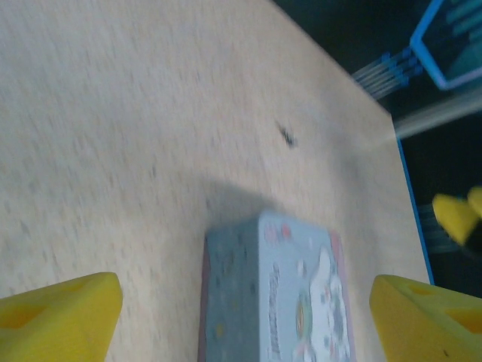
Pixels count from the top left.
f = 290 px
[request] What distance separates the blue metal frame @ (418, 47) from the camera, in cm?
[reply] 63.8
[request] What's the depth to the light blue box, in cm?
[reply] 22.5
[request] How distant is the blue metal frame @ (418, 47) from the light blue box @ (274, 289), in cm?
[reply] 66.8
